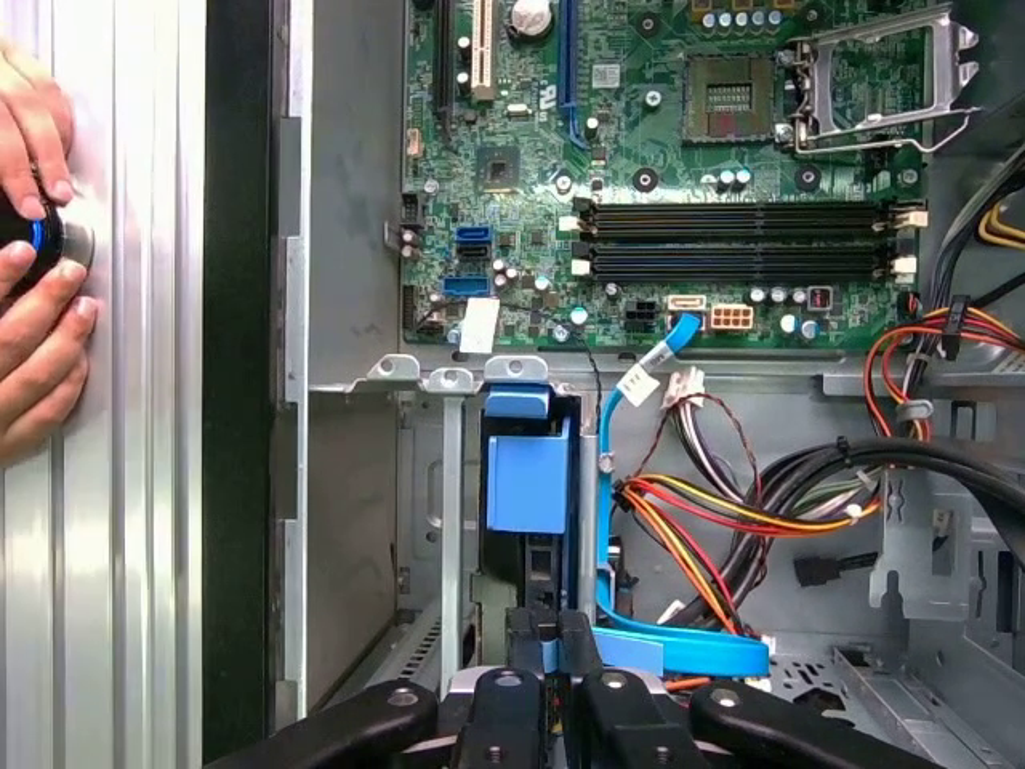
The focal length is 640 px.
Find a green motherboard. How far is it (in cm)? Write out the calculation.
Pixel: (596, 161)
Opposite edges: (404, 175), (923, 175)
Apparent size = 923 - 404 = 519 px
True size: about 24.4 cm
Depth = focal length * true size / apparent size = 640 * 24.4 / 519 = 30.1 cm
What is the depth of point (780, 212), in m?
0.291
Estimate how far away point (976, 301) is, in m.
0.290
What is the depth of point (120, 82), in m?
0.357
